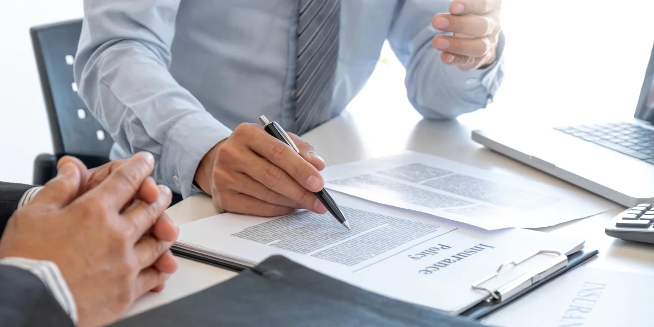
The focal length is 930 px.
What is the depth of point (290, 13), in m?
1.168
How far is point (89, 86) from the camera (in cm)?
105.7
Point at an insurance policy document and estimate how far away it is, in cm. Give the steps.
Location: (382, 249)
Edges: (182, 233), (581, 246)
Size in the image = sqrt((581 - 182)**2 + (246 - 233)**2) = 399 px
True size ~ 32.7 cm
Depth = focal length * true size / size in the image = 930 * 32.7 / 399 = 76.2 cm
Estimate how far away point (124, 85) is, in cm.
100.1
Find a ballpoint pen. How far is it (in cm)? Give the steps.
Location: (319, 194)
Edges: (264, 115), (350, 229)
Size in the image = sqrt((350 - 264)**2 + (229 - 115)**2) = 143 px
True size ~ 13.3 cm
Depth = focal length * true size / size in the image = 930 * 13.3 / 143 = 86.5 cm
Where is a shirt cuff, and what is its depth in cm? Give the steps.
Location: (189, 150)
Edges: (171, 184), (208, 113)
Size in the image = sqrt((208 - 171)**2 + (184 - 113)**2) = 80 px
True size ~ 8.2 cm
Depth = focal length * true size / size in the image = 930 * 8.2 / 80 = 95.3 cm
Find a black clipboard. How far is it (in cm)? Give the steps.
Location: (478, 308)
Edges: (171, 249), (589, 259)
Size in the image = sqrt((589 - 171)**2 + (259 - 249)**2) = 418 px
True size ~ 32.7 cm
Depth = focal length * true size / size in the image = 930 * 32.7 / 418 = 72.8 cm
